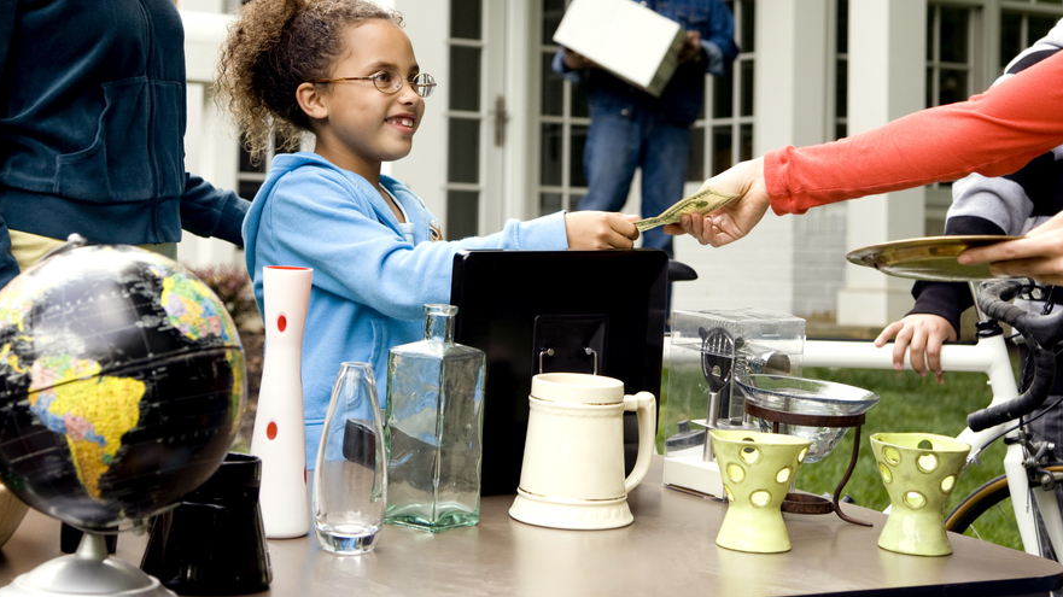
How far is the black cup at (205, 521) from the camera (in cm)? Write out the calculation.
Opposite edges: (228, 453), (228, 596)
True span ~ 15.1 cm
Span in pixels = 596 - 453 = 143 px
Focal length ~ 1500 px
Depth = focal length * true span / span in pixels = 1500 * 15.1 / 143 = 158.4 cm
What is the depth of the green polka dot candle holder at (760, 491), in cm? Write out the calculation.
Opposite edges: (757, 430), (757, 552)
True span ~ 15.4 cm
Span in pixels = 552 - 430 = 122 px
Depth = focal length * true span / span in pixels = 1500 * 15.4 / 122 = 189.3 cm
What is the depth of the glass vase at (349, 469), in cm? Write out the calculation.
Opposite edges: (349, 362), (349, 554)
True span ~ 22.7 cm
Span in pixels = 554 - 362 = 192 px
Depth = focal length * true span / span in pixels = 1500 * 22.7 / 192 = 177.3 cm
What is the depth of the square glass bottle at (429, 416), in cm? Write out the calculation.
Opposite edges: (439, 305), (430, 529)
True span ~ 29.3 cm
Span in pixels = sqrt((439 - 430)**2 + (529 - 305)**2) = 224 px
Depth = focal length * true span / span in pixels = 1500 * 29.3 / 224 = 196.2 cm
